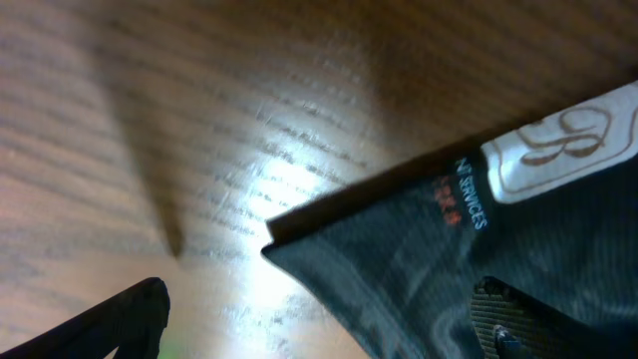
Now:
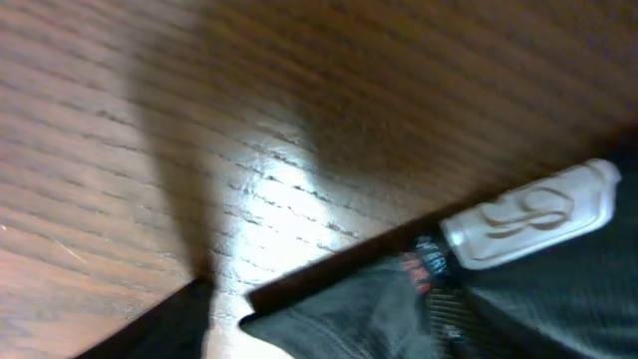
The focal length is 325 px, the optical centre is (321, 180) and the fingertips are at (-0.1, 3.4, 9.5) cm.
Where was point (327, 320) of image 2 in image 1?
[347, 252]
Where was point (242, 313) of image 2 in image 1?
[261, 243]
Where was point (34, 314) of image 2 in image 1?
[44, 251]
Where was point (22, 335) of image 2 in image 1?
[32, 274]
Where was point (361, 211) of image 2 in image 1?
[375, 140]
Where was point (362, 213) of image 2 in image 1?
[376, 143]
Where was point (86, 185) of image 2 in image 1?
[96, 109]
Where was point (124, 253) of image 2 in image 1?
[134, 184]
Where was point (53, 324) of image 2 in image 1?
[63, 262]
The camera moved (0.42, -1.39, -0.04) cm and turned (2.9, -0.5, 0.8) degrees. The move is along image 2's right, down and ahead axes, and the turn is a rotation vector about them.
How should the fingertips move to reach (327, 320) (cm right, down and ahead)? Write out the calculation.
In image 1: (347, 252)
Lens distortion: small
Without the rotation = (347, 252) rotated by (-2.9, 0.5, -0.8) degrees = (351, 269)
Shift in y = 269 − 320 = -51 px
Pixels from centre = 269 − 180 = 89 px
Depth = (focal length × move down − pixels from centre × move ahead) ÷ shift = (325 × (-1.39) − 89 × (-0.04)) ÷ (-51) = (-451.75 − (-3.56)) ÷ (-51) = -448.19 ÷ (-51) = 8.8 cm
Right of the camera = (x − centre x) × depth ÷ focal length = (327 − 321) × 8.8 ÷ 325 = 0.2 cm
Down from the camera = (y − centre y) × depth ÷ focal length = (320 − 180) × 8.8 ÷ 325 = 3.8 cm
From the fingertips = (right, down, depth) − fingertips = (0.2, 3.8, 8.8) − (-0.1, 3.4, 9.5) = (0.3, 0.4, -0.7) cm
Between the fingers? yes
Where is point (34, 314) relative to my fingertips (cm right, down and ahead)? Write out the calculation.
In image 1: (44, 251)
Lens distortion: small
Without the rotation = (44, 251) rotated by (-2.9, 0.5, -0.8) degrees = (47, 272)
Shift in y = 272 − 314 = -42 px
Pixels from centre = 272 − 180 = 92 px
Depth = (focal length × move down − pixels from centre × move ahead) ÷ shift = (325 × (-1.39) − 92 × (-0.04)) ÷ (-42) = (-451.75 − (-3.68)) ÷ (-42) = -448.07 ÷ (-42) = 10.7 cm
Right of the camera ≈ -9.6 cm
Down from the camera ≈ 4.5 cm
From the fingertips = (right, down, depth) − fingertips = (-9.6, 4.5, 10.7) − (-0.1, 3.4, 9.5) = (-9.5, 1.1, 1.2) cm
Between the fingers? no
